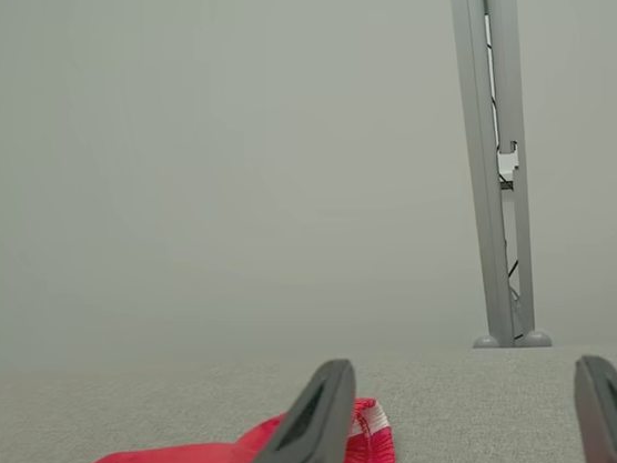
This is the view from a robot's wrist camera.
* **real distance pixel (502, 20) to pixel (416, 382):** 45.1 cm.
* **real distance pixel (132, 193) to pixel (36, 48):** 21.4 cm.
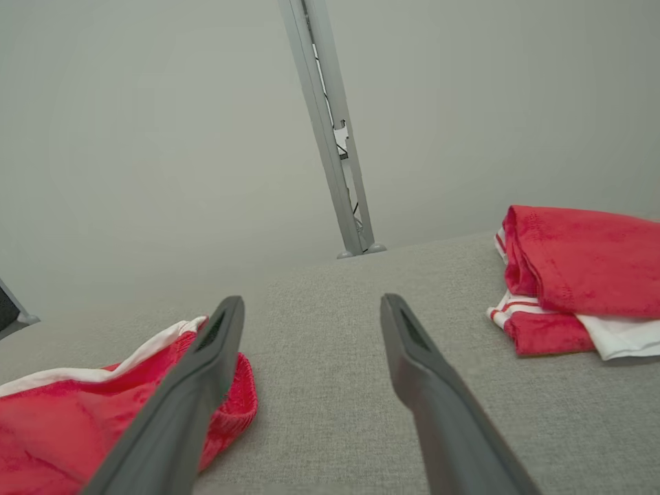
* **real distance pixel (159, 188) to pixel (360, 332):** 63.2 cm.
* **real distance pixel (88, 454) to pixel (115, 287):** 78.8 cm.
